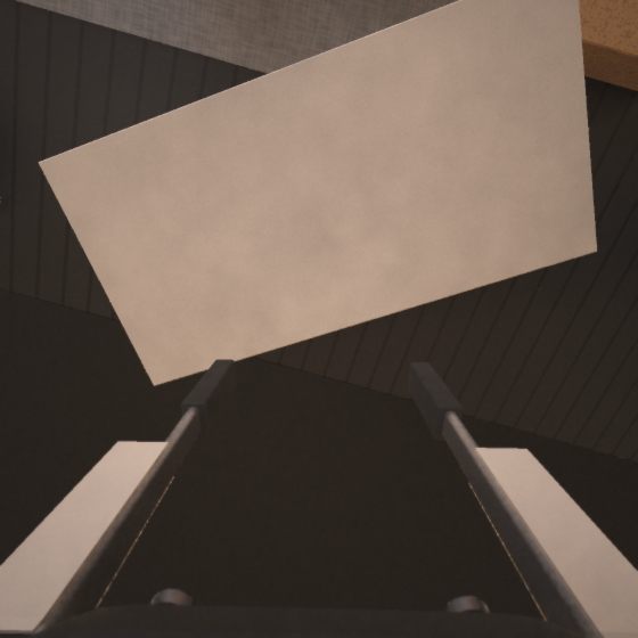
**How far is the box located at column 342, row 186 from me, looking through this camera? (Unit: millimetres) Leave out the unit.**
154

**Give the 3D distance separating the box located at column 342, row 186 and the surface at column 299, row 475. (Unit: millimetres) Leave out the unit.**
1106

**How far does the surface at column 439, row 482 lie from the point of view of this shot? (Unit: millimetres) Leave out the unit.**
1079

